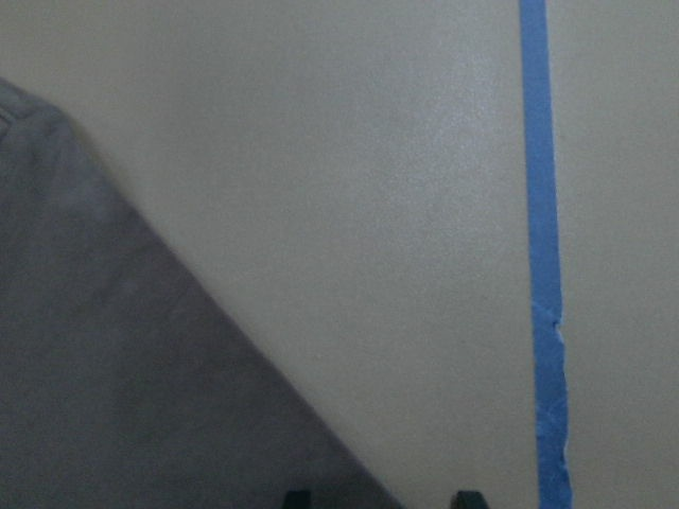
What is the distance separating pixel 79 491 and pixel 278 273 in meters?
0.10

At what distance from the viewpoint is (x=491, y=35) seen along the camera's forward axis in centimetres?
19.2

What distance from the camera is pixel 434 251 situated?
171 mm

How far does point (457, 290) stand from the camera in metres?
0.17

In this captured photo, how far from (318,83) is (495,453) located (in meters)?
0.15

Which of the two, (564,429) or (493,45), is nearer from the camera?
(564,429)

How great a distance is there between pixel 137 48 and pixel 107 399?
0.451 ft

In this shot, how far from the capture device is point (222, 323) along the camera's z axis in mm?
169

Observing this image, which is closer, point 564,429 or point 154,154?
point 564,429

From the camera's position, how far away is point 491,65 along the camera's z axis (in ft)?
0.62

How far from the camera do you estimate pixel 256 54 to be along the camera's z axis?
0.643 feet

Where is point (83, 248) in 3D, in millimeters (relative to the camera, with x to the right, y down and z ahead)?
(-94, -2, 179)

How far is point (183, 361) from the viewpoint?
16.6 cm

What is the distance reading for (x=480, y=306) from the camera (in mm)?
165

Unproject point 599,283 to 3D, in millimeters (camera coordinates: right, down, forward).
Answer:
(87, 10, 165)

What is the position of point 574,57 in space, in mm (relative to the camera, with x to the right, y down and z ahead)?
(89, -75, 187)

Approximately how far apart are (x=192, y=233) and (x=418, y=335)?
0.09 m

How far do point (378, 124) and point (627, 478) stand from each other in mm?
143

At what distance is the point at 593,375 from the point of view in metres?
0.16

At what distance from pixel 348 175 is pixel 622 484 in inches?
5.23

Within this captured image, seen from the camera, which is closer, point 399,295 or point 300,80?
point 399,295
